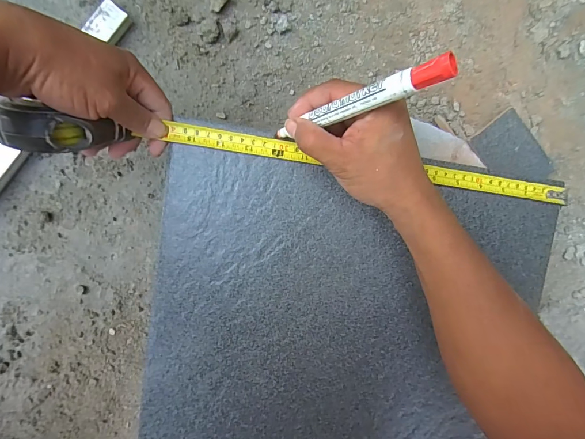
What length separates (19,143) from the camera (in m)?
0.243

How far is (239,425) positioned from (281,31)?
432 millimetres

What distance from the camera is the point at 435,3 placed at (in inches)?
16.10

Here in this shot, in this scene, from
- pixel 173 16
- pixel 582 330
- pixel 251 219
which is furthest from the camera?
pixel 582 330

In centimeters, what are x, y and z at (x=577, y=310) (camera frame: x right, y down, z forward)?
(37.7, 12.0, 42.8)

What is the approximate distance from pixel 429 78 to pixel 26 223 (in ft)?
1.423

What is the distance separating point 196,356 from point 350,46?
15.08 inches

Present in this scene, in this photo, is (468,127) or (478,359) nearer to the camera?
(478,359)

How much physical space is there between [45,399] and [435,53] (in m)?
0.620

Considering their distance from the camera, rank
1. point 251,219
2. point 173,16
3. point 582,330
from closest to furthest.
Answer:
1. point 251,219
2. point 173,16
3. point 582,330

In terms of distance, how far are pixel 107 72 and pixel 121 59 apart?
0.015 metres

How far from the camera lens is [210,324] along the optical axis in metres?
0.321

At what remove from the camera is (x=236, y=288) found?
12.58 inches

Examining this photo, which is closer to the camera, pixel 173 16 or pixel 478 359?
pixel 478 359

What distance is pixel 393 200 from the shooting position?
0.255 metres

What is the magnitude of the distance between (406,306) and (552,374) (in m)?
0.128

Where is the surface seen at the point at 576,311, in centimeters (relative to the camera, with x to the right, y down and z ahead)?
(37.7, 12.2, 42.8)

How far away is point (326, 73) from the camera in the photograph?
404 mm

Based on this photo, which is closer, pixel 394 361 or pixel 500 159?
pixel 394 361

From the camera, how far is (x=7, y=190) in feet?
1.256

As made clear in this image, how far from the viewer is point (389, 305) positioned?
0.336 metres

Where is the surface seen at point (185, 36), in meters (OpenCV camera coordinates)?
(-0.122, -0.209, 0.389)

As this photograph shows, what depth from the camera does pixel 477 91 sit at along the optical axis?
1.353 ft
